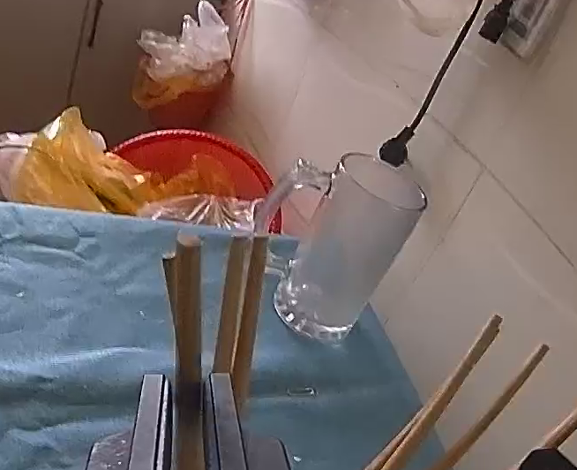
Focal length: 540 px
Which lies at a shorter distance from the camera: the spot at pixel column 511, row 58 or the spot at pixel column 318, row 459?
The spot at pixel column 318, row 459
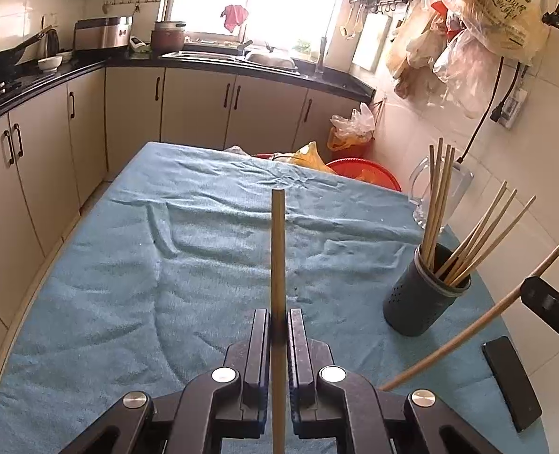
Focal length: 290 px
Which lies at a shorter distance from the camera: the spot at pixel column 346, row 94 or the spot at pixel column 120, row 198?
The spot at pixel column 120, row 198
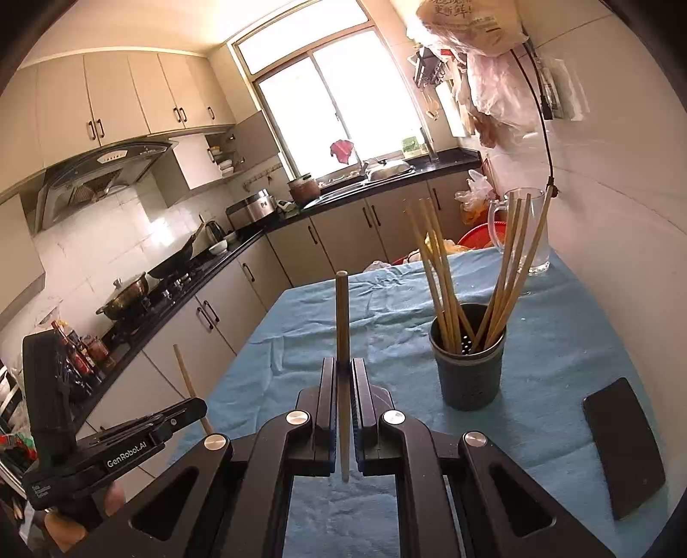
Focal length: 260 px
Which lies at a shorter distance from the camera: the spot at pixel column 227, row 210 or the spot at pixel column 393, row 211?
The spot at pixel column 393, row 211
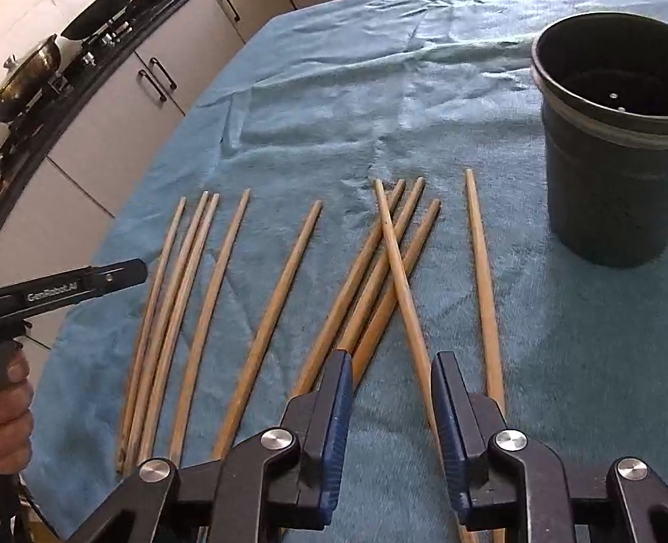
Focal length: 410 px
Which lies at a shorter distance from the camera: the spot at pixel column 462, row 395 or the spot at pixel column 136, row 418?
The spot at pixel column 462, row 395
